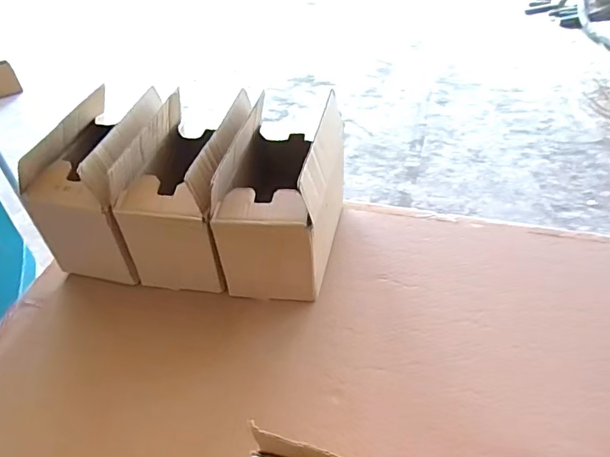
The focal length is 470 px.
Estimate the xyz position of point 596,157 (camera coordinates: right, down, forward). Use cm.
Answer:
(127.8, -31.2, 213.7)

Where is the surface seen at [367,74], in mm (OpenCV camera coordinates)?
(365, -904, 2772)

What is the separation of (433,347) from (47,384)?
1.689 feet

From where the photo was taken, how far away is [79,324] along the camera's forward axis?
664mm

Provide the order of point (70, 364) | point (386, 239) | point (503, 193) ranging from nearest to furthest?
point (70, 364) < point (386, 239) < point (503, 193)

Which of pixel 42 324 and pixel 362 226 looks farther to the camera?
pixel 362 226

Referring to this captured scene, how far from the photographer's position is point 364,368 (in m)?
0.615

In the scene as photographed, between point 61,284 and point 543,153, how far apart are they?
2.138 m

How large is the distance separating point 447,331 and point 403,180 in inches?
59.78

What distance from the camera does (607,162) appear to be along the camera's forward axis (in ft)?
6.963

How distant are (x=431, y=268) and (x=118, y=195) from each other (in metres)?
0.458

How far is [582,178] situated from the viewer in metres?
2.055

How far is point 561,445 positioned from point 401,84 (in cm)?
244.0

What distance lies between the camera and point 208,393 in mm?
624

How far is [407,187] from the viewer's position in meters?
2.085

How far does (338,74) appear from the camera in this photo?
2769mm

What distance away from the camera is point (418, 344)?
0.631 meters

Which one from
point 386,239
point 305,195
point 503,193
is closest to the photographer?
point 305,195

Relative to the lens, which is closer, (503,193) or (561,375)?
(561,375)

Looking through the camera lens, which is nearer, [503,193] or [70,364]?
[70,364]

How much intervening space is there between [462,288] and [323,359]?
228 millimetres

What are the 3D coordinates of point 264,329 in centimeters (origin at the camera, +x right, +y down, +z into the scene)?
(-5.9, 14.5, 67.2)

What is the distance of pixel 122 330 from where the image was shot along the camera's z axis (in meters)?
0.665
